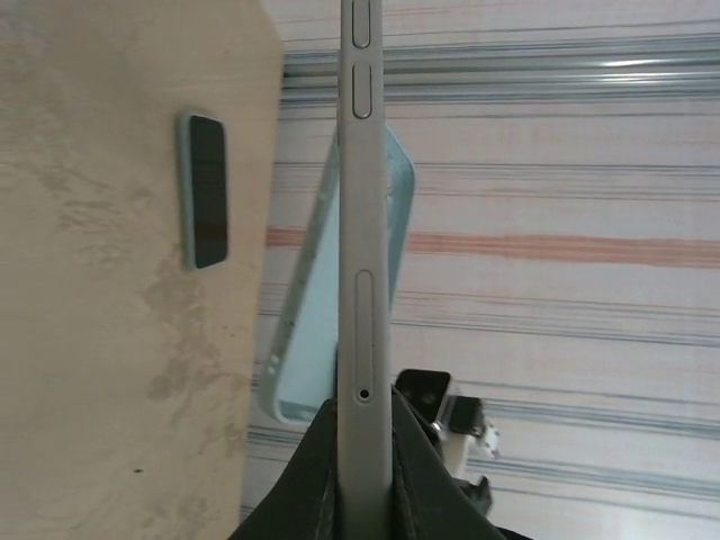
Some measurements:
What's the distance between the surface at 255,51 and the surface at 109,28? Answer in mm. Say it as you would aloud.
Two hundred fifty-nine millimetres
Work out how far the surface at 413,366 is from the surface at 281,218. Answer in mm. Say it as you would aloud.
Two hundred ninety-eight millimetres
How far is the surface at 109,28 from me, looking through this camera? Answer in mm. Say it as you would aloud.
Three hundred thirteen millimetres
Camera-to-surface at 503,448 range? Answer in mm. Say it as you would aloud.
Five hundred ninety-two millimetres
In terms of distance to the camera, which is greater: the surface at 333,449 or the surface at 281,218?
The surface at 281,218
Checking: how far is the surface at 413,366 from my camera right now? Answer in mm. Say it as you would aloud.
Six hundred twenty-five millimetres
